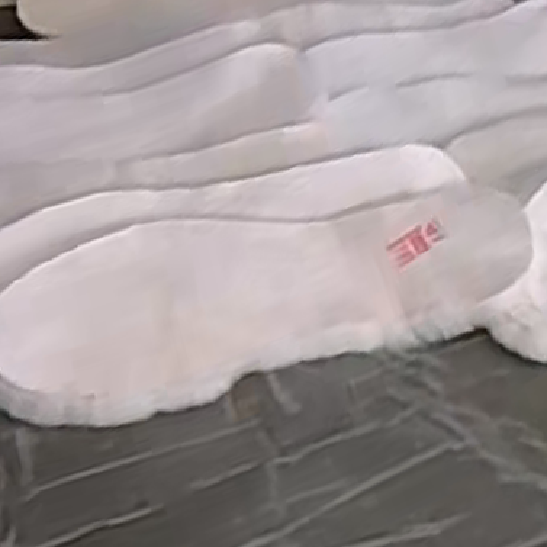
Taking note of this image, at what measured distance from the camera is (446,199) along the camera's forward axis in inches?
24.51

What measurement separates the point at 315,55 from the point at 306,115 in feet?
0.196

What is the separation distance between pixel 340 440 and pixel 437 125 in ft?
0.784

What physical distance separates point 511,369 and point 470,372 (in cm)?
2.2

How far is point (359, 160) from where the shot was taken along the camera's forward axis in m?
0.645

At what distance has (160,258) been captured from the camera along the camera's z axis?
590mm

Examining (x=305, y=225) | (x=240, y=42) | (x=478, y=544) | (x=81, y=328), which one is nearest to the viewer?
(x=478, y=544)

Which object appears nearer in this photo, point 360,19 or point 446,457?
point 446,457

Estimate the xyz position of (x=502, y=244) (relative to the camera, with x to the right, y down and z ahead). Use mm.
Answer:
(122, -15, 599)

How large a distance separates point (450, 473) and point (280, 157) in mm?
215

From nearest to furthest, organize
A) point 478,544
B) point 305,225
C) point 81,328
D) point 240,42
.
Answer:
point 478,544, point 81,328, point 305,225, point 240,42

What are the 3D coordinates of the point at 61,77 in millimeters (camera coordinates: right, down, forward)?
(-134, -124, 718)

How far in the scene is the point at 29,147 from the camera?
0.671 m

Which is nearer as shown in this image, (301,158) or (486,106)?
(301,158)

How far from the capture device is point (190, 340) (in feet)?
1.866

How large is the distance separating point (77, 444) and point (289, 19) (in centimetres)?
33.3

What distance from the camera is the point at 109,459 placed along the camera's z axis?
20.98 inches

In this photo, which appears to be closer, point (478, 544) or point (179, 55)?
point (478, 544)

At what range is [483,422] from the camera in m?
0.560

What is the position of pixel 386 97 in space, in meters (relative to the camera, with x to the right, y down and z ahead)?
(0.071, -0.110, 0.706)

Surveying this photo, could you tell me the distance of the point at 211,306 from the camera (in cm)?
58.0

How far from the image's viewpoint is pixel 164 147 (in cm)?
67.8

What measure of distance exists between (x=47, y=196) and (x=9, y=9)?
242 mm
